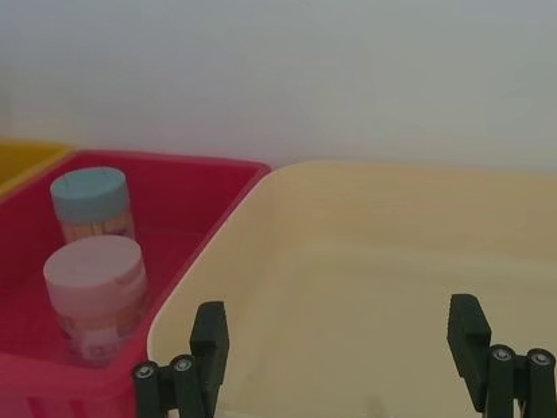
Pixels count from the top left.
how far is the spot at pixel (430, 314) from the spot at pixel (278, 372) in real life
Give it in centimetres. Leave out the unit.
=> 11.3
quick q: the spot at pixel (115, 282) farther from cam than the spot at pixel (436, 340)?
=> No.
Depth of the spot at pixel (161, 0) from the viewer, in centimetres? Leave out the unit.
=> 40.9
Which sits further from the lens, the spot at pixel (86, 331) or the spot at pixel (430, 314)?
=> spot at pixel (430, 314)
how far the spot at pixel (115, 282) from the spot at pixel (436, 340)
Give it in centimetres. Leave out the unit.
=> 20.1
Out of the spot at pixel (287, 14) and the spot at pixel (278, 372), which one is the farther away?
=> spot at pixel (287, 14)
